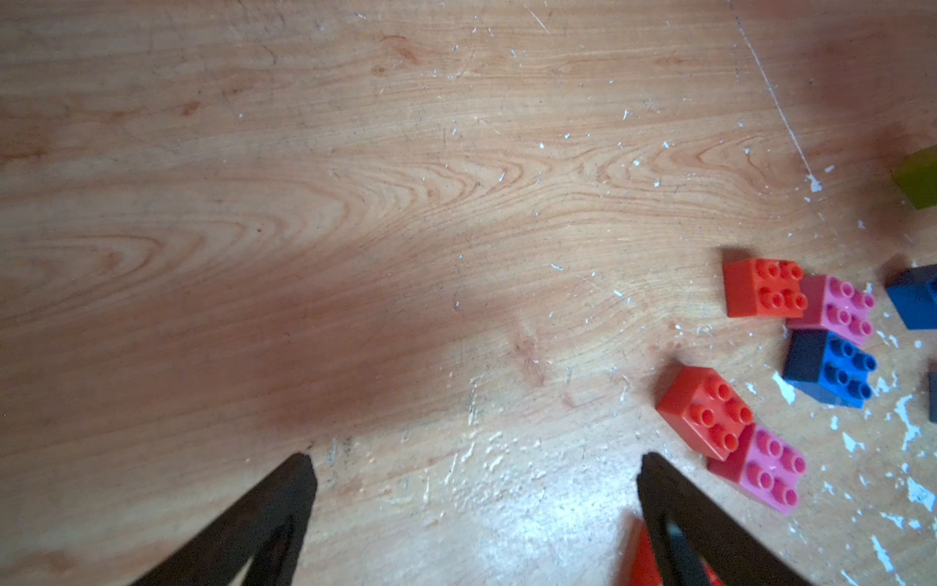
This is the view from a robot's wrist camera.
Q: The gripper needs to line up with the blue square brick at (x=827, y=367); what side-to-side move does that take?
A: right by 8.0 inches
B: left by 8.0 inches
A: A
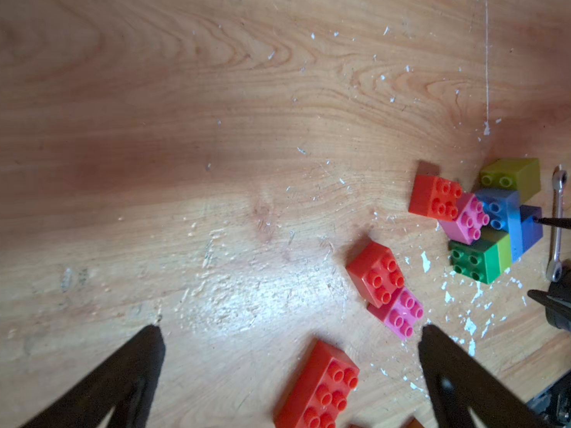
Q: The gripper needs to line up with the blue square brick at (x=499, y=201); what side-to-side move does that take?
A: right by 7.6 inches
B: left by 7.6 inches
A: A
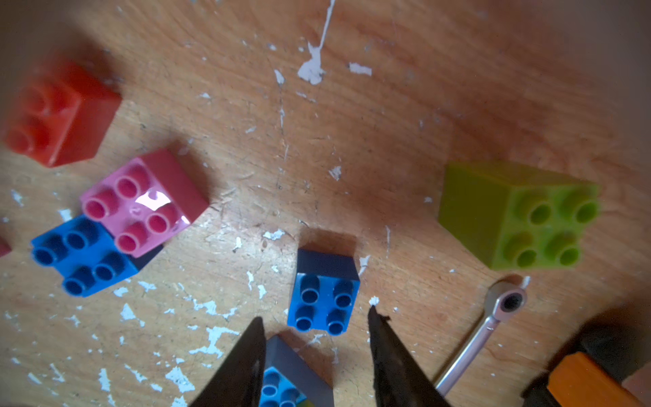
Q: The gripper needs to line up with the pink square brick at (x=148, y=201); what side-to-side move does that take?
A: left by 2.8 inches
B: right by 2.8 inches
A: A
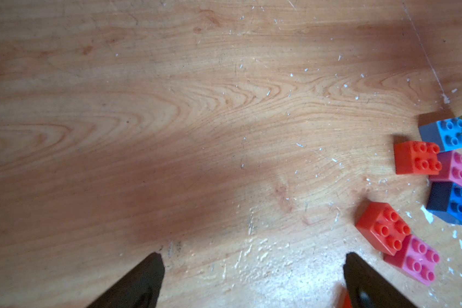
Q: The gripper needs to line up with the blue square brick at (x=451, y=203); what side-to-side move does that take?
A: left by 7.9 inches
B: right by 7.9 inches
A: B
